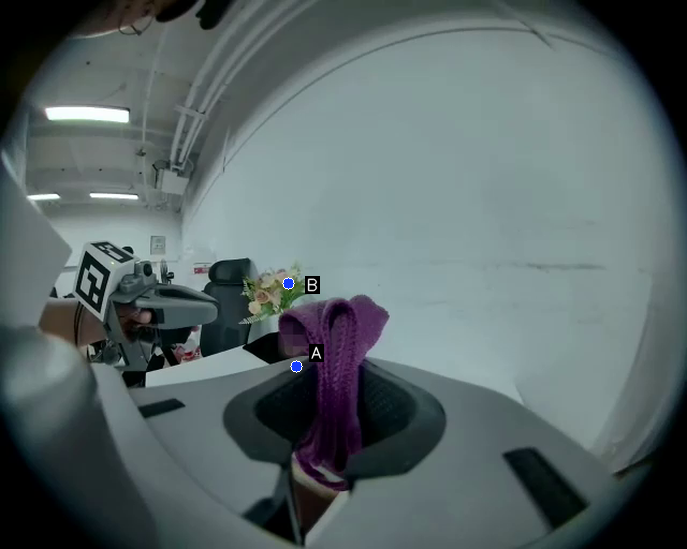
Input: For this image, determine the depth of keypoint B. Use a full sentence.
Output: Keypoint B sits 16 inches from the camera.
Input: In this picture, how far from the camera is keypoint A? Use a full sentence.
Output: In camera coordinates, keypoint A has a depth of 3 inches.
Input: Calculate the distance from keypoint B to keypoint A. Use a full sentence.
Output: The straight-line distance between keypoint B and keypoint A is 14 inches.
